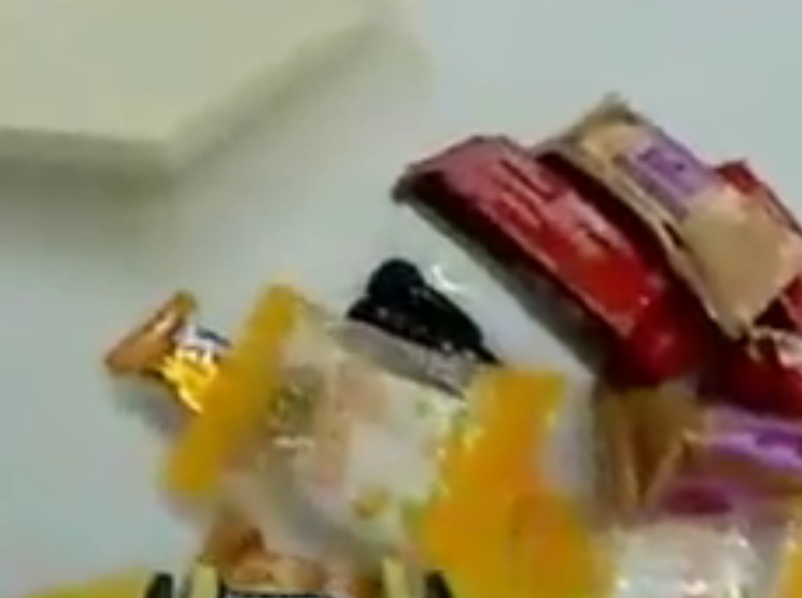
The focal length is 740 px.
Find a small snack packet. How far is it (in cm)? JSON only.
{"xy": [355, 431], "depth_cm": 14.4}
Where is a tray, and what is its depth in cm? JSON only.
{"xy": [113, 26], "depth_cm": 26.8}
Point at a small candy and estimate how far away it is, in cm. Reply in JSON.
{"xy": [173, 351], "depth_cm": 17.1}
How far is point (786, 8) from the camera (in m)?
0.257
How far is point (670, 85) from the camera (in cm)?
23.1
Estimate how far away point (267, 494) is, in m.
0.149
